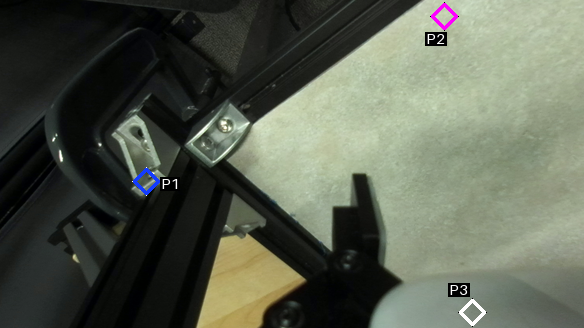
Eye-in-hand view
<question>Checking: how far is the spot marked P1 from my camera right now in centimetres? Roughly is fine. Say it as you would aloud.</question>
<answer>Twenty centimetres.</answer>
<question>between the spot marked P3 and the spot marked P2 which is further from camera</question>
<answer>The spot marked P2.</answer>
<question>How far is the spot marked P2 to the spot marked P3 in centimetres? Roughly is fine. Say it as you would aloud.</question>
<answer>Sixteen centimetres.</answer>
